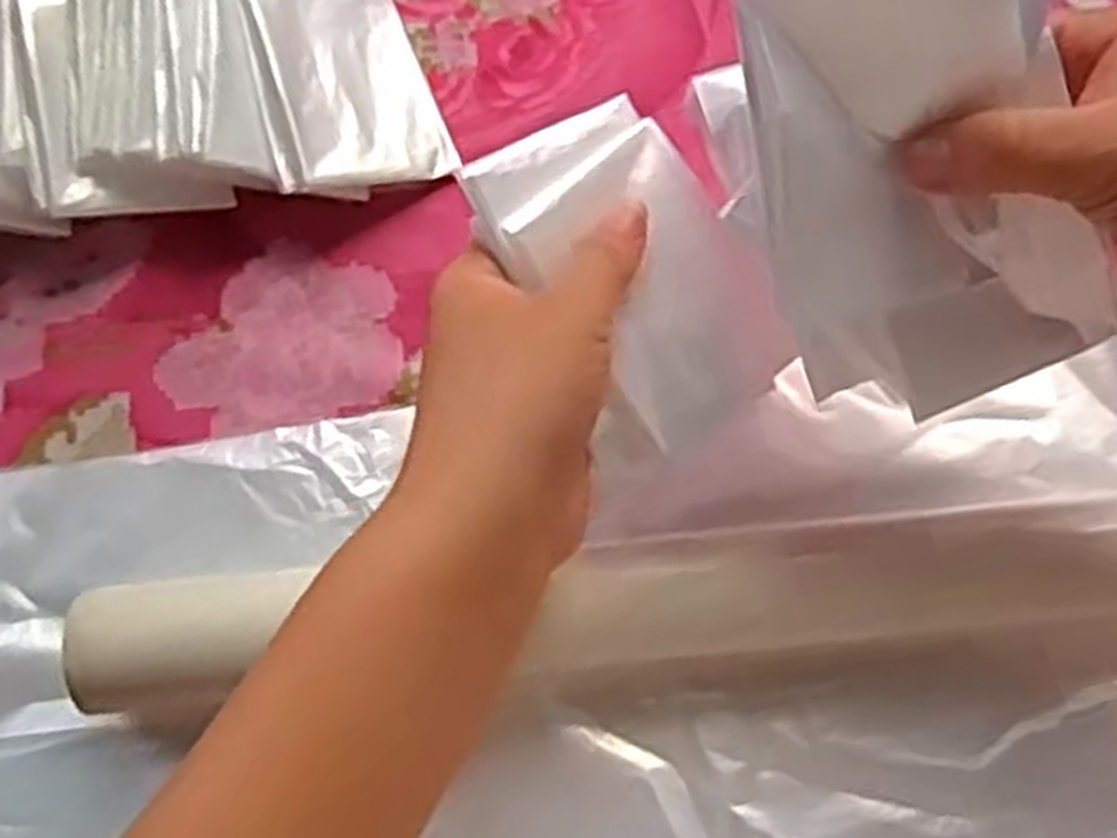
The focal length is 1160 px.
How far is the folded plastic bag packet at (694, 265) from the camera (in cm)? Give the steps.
Endpoints: (534, 132), (734, 409)
True size ~ 10.1 cm
Size in the image = sqrt((734 - 534)**2 + (409 - 132)**2) = 342 px
Depth = focal length * true size / size in the image = 1160 * 10.1 / 342 = 34.3 cm
